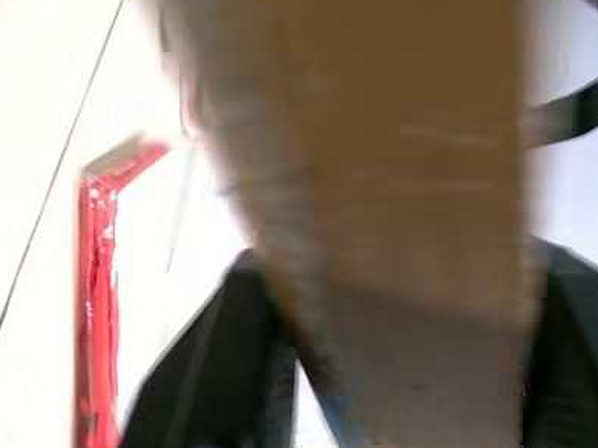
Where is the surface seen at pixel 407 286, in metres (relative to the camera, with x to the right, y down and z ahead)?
(0.011, 0.006, 0.060)

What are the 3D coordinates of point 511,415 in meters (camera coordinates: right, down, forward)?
(0.026, 0.024, 0.073)

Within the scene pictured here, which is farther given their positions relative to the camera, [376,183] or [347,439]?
[347,439]

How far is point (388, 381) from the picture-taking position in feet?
0.23

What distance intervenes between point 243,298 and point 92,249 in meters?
0.28

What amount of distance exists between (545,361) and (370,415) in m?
0.02

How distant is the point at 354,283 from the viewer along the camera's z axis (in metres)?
0.06

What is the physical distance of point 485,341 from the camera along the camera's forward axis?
0.209ft

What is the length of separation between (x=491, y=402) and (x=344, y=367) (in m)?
0.02

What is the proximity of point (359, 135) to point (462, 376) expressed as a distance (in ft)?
0.10

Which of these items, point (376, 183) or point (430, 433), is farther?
point (430, 433)

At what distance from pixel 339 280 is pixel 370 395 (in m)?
0.02

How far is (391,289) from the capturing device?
6.0 centimetres

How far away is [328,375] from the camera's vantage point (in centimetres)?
7.1

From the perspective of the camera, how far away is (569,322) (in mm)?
64

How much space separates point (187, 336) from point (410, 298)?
0.99 inches

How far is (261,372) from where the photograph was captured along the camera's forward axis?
62mm

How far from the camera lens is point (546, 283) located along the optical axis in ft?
0.23

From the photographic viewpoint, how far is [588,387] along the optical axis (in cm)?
6.0

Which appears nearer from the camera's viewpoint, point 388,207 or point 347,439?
point 388,207

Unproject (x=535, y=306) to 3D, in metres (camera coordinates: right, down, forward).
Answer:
(0.027, 0.009, 0.067)
